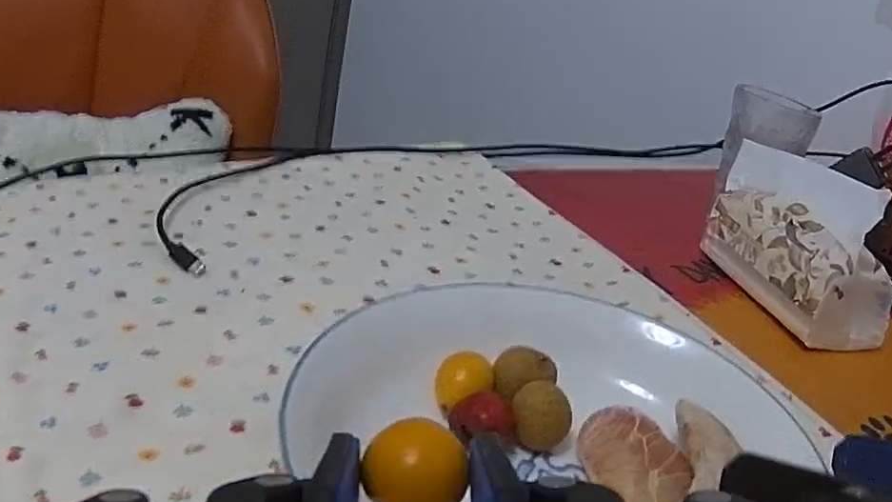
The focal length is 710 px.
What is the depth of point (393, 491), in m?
0.14
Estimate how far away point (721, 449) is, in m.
0.24
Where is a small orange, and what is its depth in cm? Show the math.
Pixel: (465, 374)
Opposite edges: (434, 390), (489, 362)
Apparent size = sqrt((489 - 434)^2 + (390 - 362)^2) = 62 px
Real size: about 2.5 cm
Depth = focal length * real size / apparent size = 710 * 2.5 / 62 = 28.6 cm
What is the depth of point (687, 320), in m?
0.40
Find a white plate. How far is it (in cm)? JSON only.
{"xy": [366, 374], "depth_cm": 27.3}
